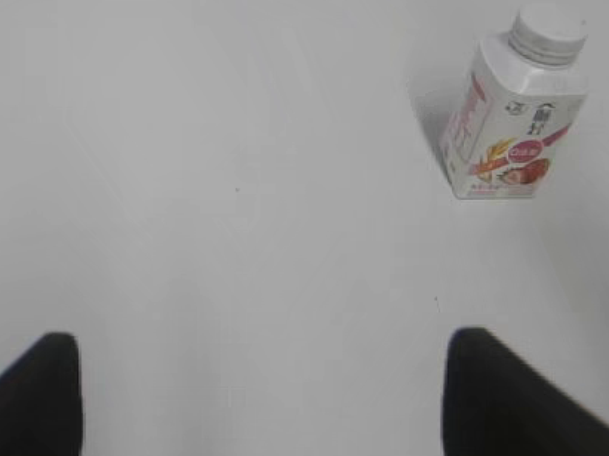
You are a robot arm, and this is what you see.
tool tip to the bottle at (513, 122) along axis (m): 0.26
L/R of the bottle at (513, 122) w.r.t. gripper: right
